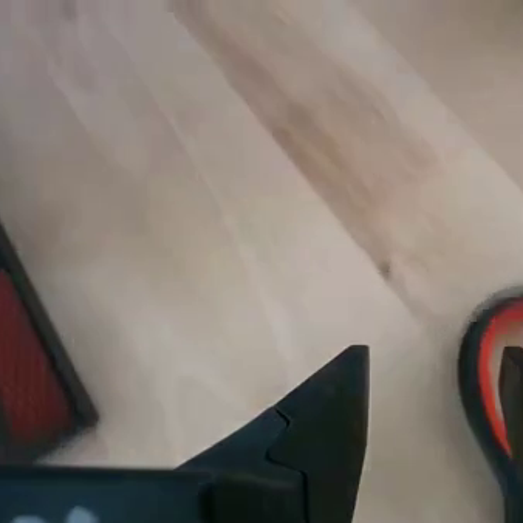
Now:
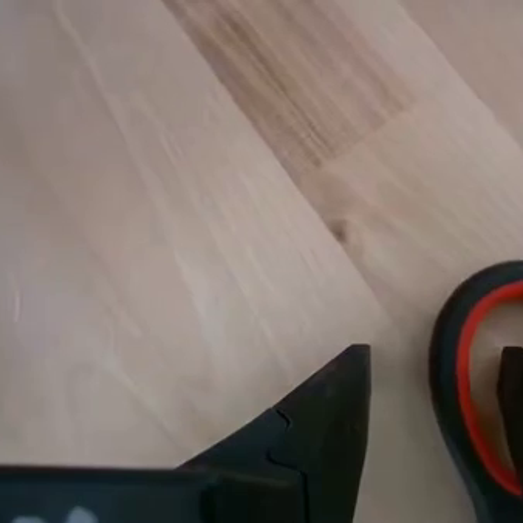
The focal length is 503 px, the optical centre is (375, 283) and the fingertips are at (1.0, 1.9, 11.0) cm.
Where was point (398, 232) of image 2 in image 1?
[431, 268]
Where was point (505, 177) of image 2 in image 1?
[513, 221]
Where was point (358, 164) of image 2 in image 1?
[395, 213]
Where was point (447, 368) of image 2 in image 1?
[471, 376]
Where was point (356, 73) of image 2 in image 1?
[390, 141]
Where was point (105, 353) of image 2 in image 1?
[205, 368]
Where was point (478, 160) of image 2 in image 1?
[491, 208]
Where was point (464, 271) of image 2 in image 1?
[483, 297]
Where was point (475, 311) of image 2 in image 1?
[492, 327]
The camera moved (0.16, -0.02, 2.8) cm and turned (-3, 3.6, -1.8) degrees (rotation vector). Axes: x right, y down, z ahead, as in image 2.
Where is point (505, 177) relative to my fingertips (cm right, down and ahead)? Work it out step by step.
In image 1: (513, 221)
Lens distortion: small
Corrected for the turn = (513, 221) rotated by (3, -3.6, 1.8) degrees = (483, 199)
Shift in x = 483 - 505 = -22 px
Pixels from centre = 483 - 375 = 108 px
Depth = (focal length * move right - pixels from centre * move ahead) / shift = (503 * 0.16 - 108 * 2.8) / (-22) = (80.48 - 302.4) / (-22) = -221.92 / (-22) = 10.1 cm
Right of the camera = (x - centre x) * depth / focal length = (505 - 375) * 10.1 / 503 = 2.6 cm
Down from the camera = (y - centre y) * depth / focal length = (177 - 283) * 10.1 / 503 = -2.1 cm
From the fingertips = (right, down, depth) - fingertips = (2.6, -2.1, 10.1) - (1.0, 1.9, 11.0) = (1.6, -4.0, -0.9) cm
Between the fingers? no
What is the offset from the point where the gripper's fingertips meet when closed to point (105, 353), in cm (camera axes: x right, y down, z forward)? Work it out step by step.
In image 1: (205, 368)
Lens distortion: small
Corrected for the turn = (205, 368) rotated by (3, -3.6, 1.8) degrees = (168, 337)
Shift in x = 168 - 105 = 63 px
Pixels from centre = 168 - 375 = -207 px
Depth = (focal length * move right - pixels from centre * move ahead) / shift = (503 * 0.16 - (-207) * 2.8) / 63 = (80.48 - (-579.6)) / 63 = 660.08 / 63 = 10.5 cm
Right of the camera = (x - centre x) * depth / focal length = (105 - 375) * 10.5 / 503 = -5.6 cm
Down from the camera = (y - centre y) * depth / focal length = (353 - 283) * 10.5 / 503 = 1.5 cm
From the fingertips = (right, down, depth) - fingertips = (-5.6, 1.5, 10.5) - (1.0, 1.9, 11.0) = (-6.6, -0.4, -0.5) cm
Between the fingers? no
